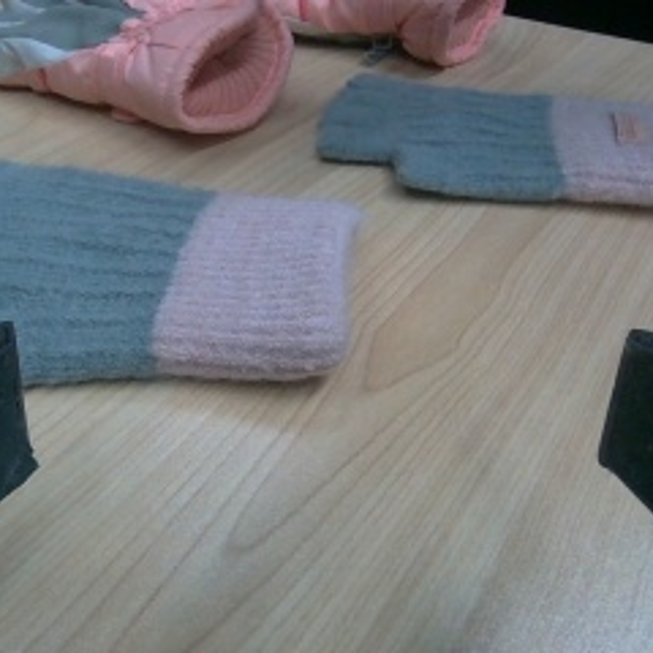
### Is the pink fabric near 251,311 too wide to fit in a gripper that opens to 7.6 cm? Reply YES or NO.
NO.

### In the photo, does the pink fabric near 251,311 lie right or left of the knit glove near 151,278?
Right.

